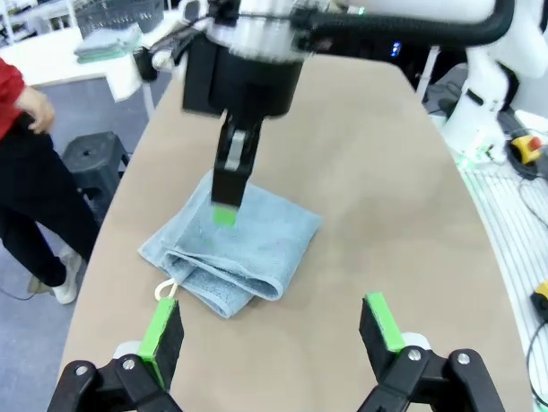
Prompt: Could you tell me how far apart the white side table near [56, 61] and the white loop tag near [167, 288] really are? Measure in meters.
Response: 0.994 meters.

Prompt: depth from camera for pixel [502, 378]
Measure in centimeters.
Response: 30.0 centimeters.

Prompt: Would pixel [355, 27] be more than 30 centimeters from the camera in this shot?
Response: No.

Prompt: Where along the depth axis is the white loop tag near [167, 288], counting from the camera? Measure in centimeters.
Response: 37.6 centimeters.

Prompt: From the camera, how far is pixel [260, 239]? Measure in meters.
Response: 0.429 meters.

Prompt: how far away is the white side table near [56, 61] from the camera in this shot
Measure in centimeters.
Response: 86.7 centimeters.

